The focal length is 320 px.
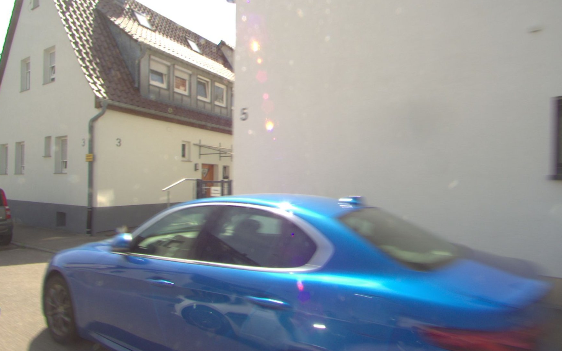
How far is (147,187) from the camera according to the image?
34.3ft

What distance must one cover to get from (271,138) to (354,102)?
1.74 m

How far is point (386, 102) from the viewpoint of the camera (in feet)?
16.6

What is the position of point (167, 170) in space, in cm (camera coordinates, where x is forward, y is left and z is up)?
(1114, 399, 17)

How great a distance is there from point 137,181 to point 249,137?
18.1 feet

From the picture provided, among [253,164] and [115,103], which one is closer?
[253,164]

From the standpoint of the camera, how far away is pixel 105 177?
30.4 feet

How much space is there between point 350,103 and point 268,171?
6.46ft

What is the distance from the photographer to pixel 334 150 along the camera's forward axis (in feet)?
18.0

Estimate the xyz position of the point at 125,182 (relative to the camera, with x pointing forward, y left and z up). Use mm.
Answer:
(9803, 4807, -214)

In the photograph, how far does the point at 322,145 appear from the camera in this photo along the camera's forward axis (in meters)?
5.62

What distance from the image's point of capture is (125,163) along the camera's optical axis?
9812 millimetres

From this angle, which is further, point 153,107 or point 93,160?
point 153,107

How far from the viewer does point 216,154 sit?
13.1m

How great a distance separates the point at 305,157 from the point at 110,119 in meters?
6.69

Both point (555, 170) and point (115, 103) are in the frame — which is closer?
point (555, 170)

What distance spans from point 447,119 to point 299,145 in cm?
242

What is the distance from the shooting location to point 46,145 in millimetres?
10898

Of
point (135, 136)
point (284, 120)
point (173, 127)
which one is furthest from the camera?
point (173, 127)

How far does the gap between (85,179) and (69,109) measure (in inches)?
94.2

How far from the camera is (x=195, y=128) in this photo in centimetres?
1228

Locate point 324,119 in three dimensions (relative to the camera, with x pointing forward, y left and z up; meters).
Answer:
(5.58, -0.78, 0.94)

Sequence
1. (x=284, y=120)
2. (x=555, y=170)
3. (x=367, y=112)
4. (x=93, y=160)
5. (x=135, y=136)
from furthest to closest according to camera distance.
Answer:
(x=135, y=136), (x=93, y=160), (x=284, y=120), (x=367, y=112), (x=555, y=170)
